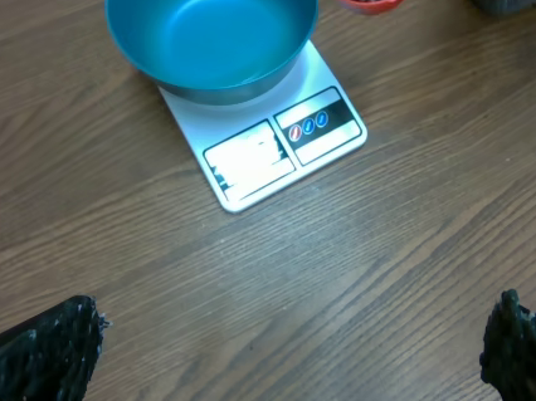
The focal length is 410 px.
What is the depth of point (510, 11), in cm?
44.4
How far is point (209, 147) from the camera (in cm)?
36.9
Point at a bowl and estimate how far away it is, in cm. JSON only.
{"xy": [389, 4], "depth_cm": 26.5}
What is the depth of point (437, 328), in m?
0.351
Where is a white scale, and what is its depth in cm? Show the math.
Location: (263, 141)
Edge pixels: (194, 153), (334, 79)
Apparent size = sqrt((334 - 194)**2 + (153 - 79)**2) = 158 px
True size ~ 15.0 cm
Depth = focal length * true size / apparent size = 410 * 15.0 / 158 = 38.9 cm
